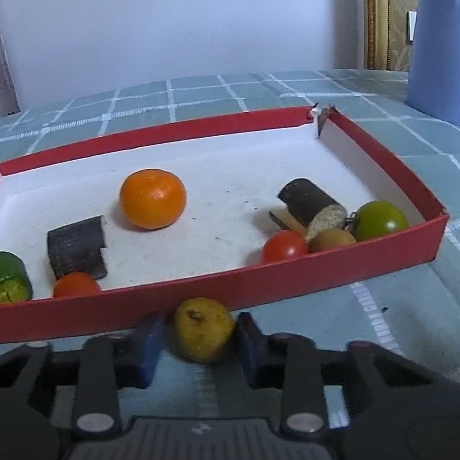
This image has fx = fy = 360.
Assuming the lens faces north, is the tall blue jug east or west of the red tomato seen at <283, 247>?

east

Would a depth camera at this viewpoint give the small yellow pear-like fruit seen at <202, 328> a lesser depth reading than the tall blue jug?

yes

Reading the scene left to right like a line of text, which comes first, the small yellow pear-like fruit seen at <202, 328> or the tall blue jug?

the small yellow pear-like fruit

Is a right pan the correct fix for the round orange mandarin seen at <152, 199> being off-centre?

no

Which side edge of the image, left or right, would the green tomato seen at <381, 220> reach first if pushed sideways along the shortest route out?

right

Moving the center of a region of interest from the green tomato seen at <381, 220> over to the small yellow pear-like fruit seen at <202, 328>, is the horizontal move to the left or right?

left

